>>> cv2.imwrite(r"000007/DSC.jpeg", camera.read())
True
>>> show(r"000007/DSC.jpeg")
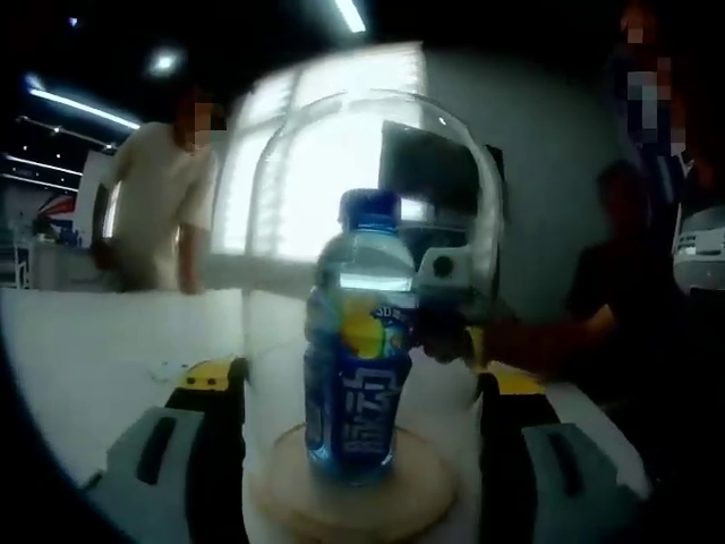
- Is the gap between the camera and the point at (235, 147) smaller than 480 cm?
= Yep
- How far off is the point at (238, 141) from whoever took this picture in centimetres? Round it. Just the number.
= 193
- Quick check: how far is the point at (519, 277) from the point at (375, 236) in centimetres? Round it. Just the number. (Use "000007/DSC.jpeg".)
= 121
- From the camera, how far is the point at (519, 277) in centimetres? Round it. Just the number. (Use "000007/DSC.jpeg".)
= 106
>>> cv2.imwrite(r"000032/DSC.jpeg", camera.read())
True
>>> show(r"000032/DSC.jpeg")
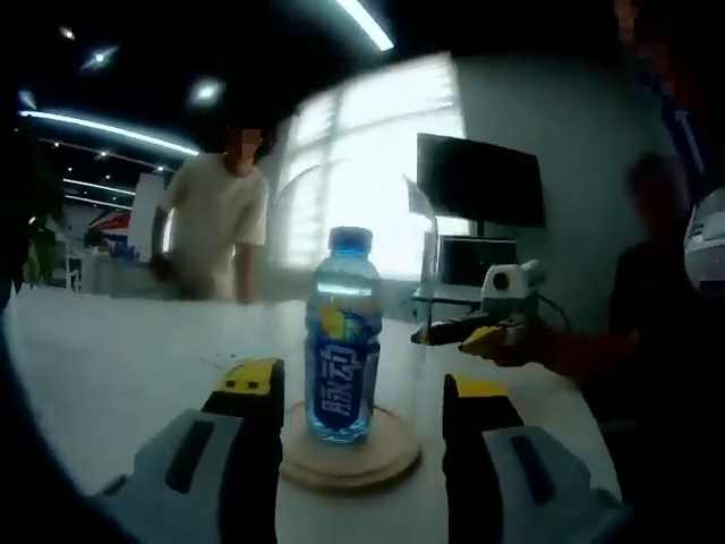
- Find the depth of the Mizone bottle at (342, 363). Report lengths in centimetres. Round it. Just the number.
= 19
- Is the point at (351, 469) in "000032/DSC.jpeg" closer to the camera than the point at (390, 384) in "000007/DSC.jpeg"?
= Nope
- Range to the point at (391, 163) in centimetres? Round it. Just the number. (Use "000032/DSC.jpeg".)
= 161
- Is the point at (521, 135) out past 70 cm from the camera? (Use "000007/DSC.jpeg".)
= Yep
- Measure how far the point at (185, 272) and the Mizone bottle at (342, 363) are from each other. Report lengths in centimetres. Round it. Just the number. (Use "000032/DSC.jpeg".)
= 106
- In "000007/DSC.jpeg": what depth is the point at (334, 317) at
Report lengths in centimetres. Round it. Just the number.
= 12
